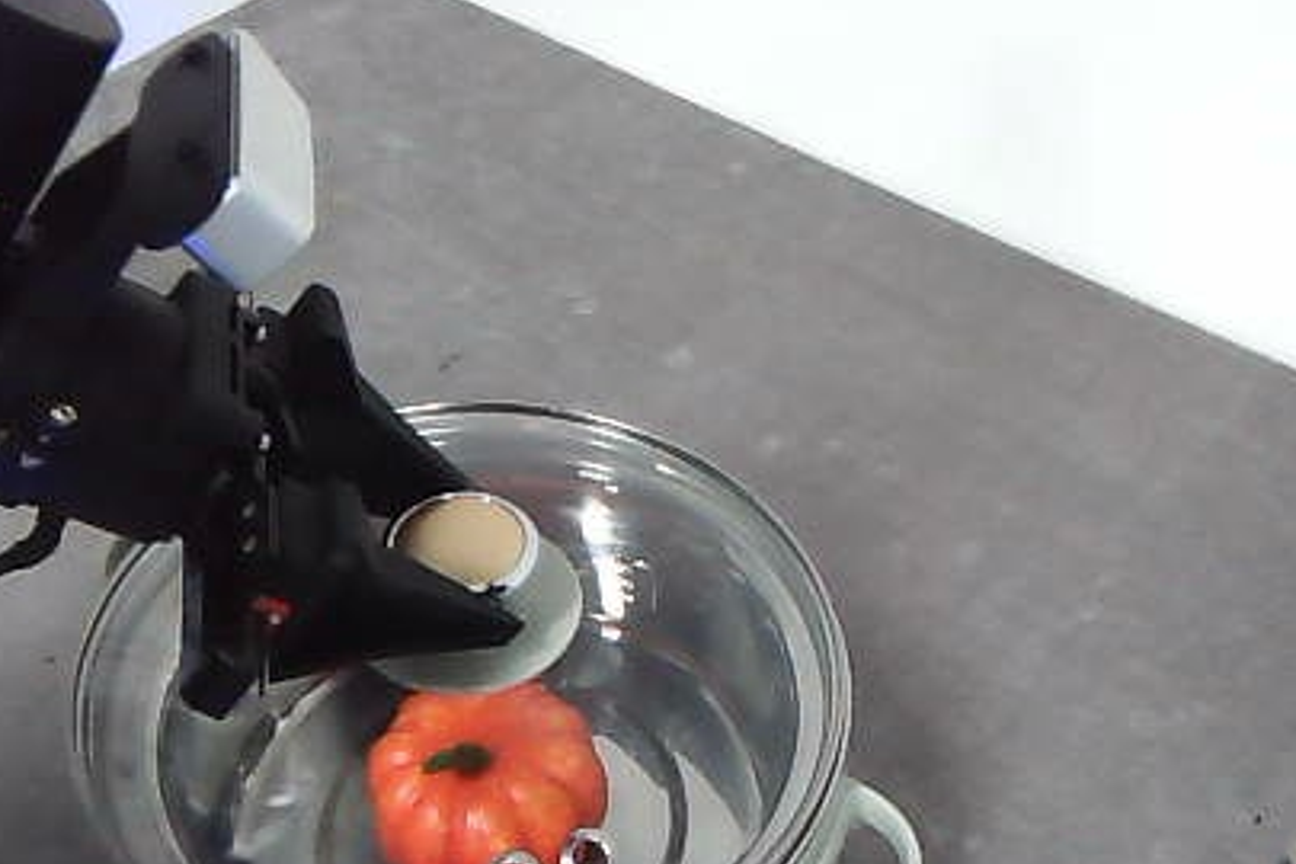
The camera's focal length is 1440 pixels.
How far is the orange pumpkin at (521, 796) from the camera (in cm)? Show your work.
Actual size ≈ 7.9 cm
Edge pixels: (372, 812), (607, 787)
Size in pixels = √((607 - 372)² + (812 - 787)²) = 236 px
Depth = focal length · actual size / size in pixels = 1440 · 7.9 / 236 = 48.2 cm
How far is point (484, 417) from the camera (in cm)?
52.7
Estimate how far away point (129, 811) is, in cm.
43.4
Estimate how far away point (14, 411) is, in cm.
32.8
